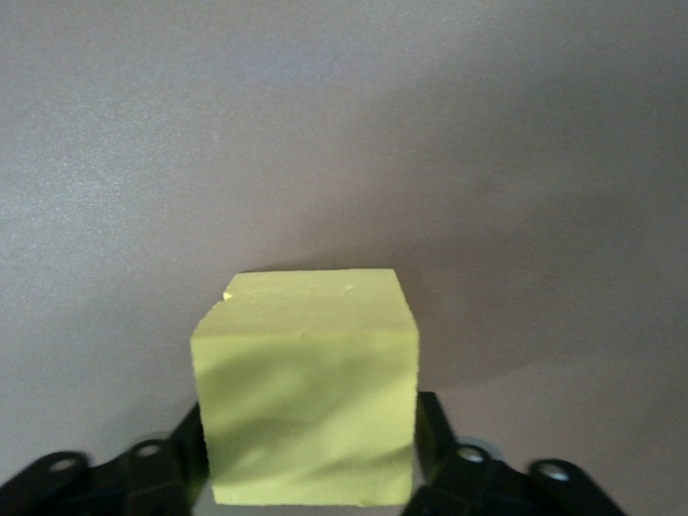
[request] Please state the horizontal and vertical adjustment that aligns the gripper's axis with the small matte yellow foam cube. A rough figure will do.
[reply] About 0.00 m left and 0.04 m up.
